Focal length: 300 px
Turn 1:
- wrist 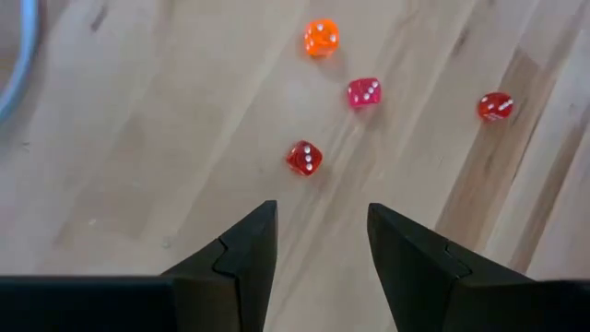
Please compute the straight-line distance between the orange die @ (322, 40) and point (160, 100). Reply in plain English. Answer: The straight-line distance between the orange die @ (322, 40) and point (160, 100) is 85 millimetres.
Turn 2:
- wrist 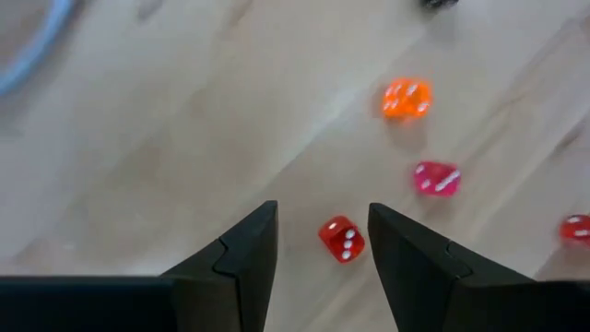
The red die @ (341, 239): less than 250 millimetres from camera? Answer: Yes.
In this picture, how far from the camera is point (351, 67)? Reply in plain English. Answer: Point (351, 67) lies at roughly 125 millimetres from the camera.
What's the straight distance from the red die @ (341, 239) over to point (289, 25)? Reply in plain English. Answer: In the real scene, the red die @ (341, 239) and point (289, 25) are separated by 88 millimetres, point to point.
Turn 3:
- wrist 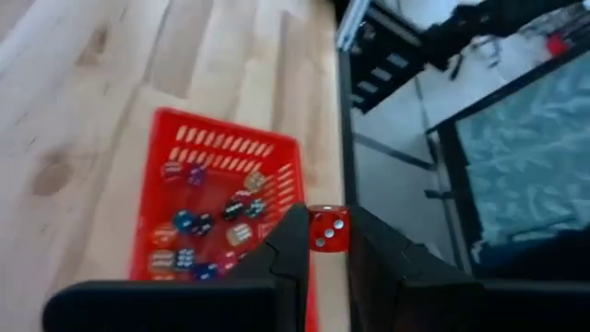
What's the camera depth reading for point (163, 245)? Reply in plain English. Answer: The estimated depth of point (163, 245) from the camera is 208 millimetres.
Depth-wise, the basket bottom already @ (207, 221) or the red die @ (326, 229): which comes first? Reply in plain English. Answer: Of the basket bottom already @ (207, 221) and the red die @ (326, 229), the one in front from the camera's view is the red die.
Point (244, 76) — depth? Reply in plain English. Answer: From where the picture was taken, point (244, 76) is about 334 millimetres away.
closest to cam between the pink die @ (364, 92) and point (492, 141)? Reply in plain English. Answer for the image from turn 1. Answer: Comparing how far the pink die @ (364, 92) and point (492, 141) are from the camera, the nearer is the pink die @ (364, 92).
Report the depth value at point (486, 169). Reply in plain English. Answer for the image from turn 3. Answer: The photo places point (486, 169) at a depth of 1846 millimetres.
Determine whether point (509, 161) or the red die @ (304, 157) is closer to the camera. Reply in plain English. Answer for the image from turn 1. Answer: Between point (509, 161) and the red die @ (304, 157), the one more in the foreground is the red die @ (304, 157).
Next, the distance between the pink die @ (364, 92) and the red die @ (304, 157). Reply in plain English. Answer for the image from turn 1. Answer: The vector from the pink die @ (364, 92) to the red die @ (304, 157) has a length of 48 millimetres.
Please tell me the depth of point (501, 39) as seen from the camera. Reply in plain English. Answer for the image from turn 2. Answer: Point (501, 39) sits 140 millimetres from the camera.
